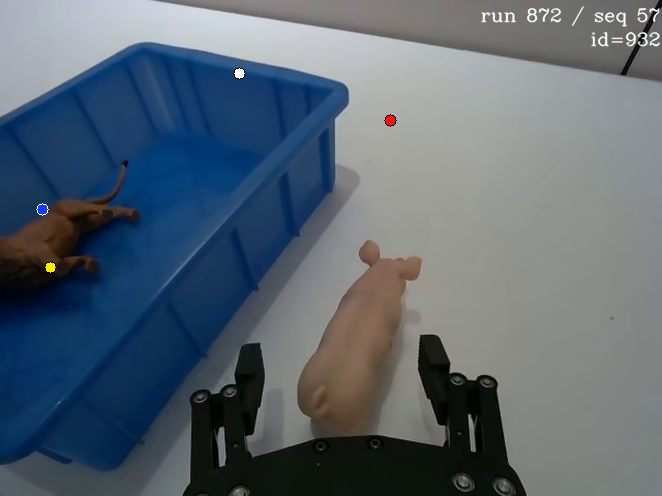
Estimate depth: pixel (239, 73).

Roughly 0.273 m.

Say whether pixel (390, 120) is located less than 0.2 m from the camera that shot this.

No.

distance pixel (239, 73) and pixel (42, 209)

Roughly 0.159 m.

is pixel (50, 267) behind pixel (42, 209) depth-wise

No.

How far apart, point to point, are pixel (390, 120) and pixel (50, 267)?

Roughly 0.272 m.

